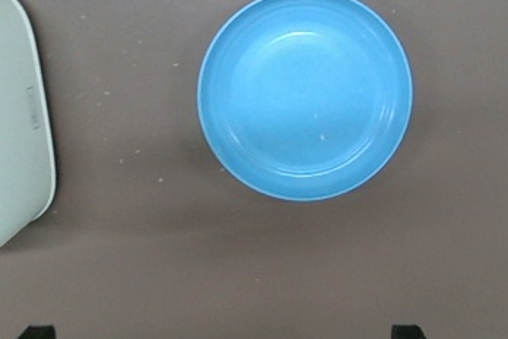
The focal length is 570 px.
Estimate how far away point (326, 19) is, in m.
0.522
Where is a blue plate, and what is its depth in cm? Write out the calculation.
Position in the image: (304, 79)
Edges: (199, 94), (412, 94)
Apparent size = 412 - 199 = 213 px
True size ≈ 19.8 cm
Distance from the camera = focal length · true size / apparent size = 570 · 19.8 / 213 = 53.0 cm
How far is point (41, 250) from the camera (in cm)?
57.4
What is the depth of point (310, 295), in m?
0.585
